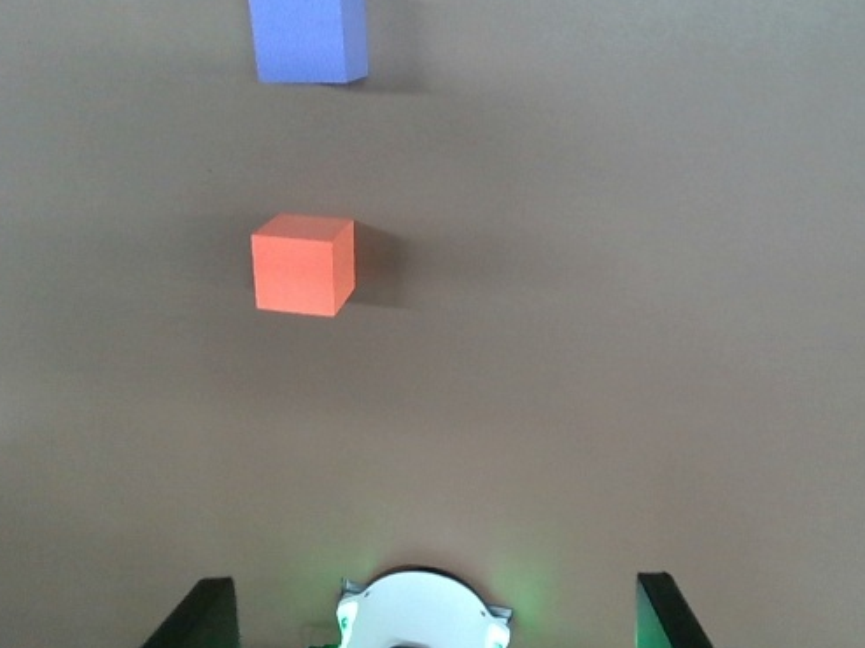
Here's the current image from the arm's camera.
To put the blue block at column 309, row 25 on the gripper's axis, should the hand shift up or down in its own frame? Up.
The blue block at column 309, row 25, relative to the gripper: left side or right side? Left.
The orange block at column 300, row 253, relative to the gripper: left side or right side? Left.
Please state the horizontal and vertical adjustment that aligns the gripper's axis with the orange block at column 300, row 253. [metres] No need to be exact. Left by 0.12 metres, then up by 0.08 metres.
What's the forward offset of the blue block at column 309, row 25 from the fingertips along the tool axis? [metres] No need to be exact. 0.30 metres.
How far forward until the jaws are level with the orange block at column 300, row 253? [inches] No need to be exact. 14 inches.
